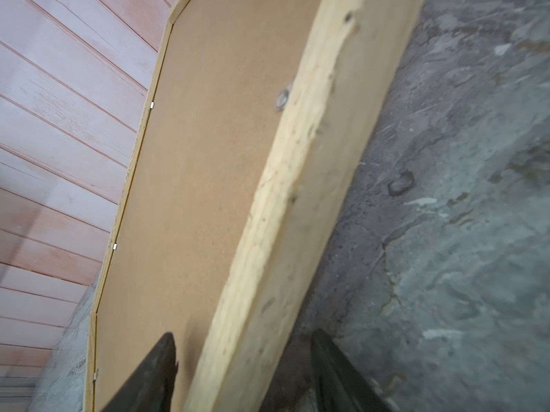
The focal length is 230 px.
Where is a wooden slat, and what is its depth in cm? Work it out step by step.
Location: (8, 18)
Edge pixels: (36, 64), (61, 27)
Size in pixels = √((61 - 36)² + (64 - 27)²) = 45 px
True size ≈ 7.1 cm
Distance = focal length × true size / size in pixels = 230 × 7.1 / 45 = 36.3 cm
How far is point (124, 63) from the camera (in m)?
0.42
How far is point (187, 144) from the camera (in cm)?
15.7
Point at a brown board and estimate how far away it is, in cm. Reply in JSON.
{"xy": [236, 41], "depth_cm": 13.4}
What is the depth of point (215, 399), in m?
0.07
